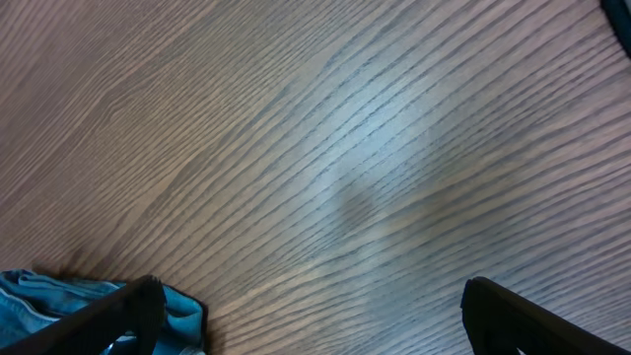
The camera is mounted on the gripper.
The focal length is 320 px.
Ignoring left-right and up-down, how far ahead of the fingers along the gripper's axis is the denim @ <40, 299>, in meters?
0.142
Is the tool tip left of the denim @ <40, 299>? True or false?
False
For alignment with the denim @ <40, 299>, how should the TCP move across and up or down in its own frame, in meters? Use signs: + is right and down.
(-0.248, 0.150)
